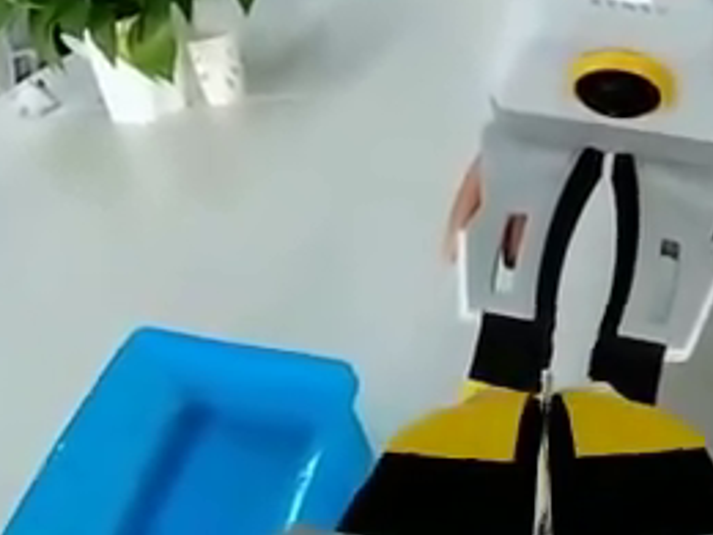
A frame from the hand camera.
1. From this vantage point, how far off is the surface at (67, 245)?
roughly 18.4 inches
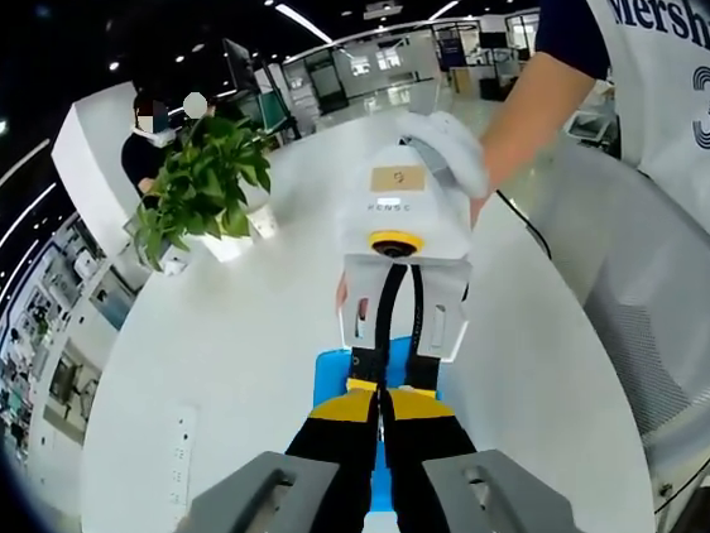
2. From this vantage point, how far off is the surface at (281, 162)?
roughly 50.5 inches
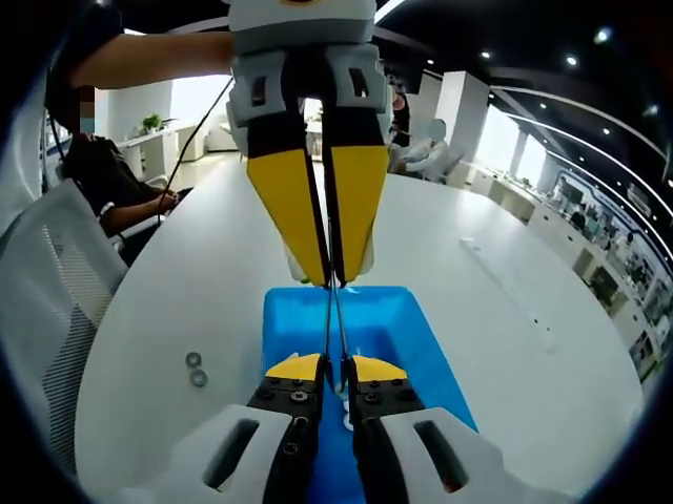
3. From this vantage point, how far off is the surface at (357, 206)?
roughly 2.8 inches
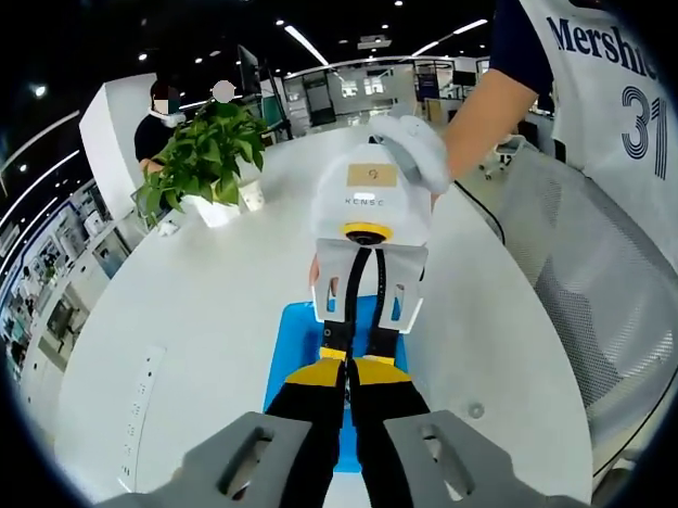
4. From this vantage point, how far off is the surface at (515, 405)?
roughly 5.4 inches
